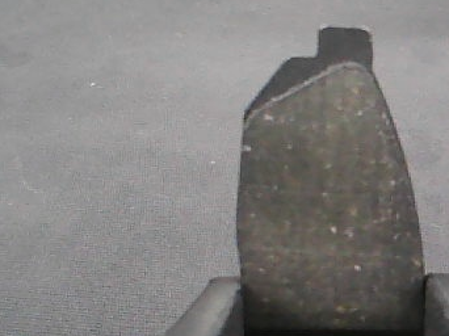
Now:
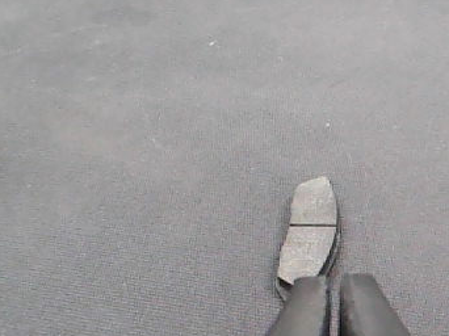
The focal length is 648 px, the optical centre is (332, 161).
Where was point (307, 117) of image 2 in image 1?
[192, 155]
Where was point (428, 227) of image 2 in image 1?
hidden
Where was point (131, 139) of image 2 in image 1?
[0, 182]
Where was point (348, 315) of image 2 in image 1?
on the gripper
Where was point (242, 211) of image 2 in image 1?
[119, 252]
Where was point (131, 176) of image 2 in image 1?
out of view
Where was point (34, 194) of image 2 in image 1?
out of view
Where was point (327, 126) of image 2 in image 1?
[212, 164]
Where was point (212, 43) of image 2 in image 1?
[93, 84]
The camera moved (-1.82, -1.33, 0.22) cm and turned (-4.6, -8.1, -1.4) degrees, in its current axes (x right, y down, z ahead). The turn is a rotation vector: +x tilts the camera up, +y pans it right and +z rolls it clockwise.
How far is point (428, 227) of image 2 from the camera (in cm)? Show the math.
Match in image 1: hidden, so can't triangulate
Depth by eye ≈ 44.4 cm
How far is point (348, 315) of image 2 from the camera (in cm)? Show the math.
Match in image 1: it moves with the camera, so can't triangulate
Depth by eye ≈ 10.3 cm
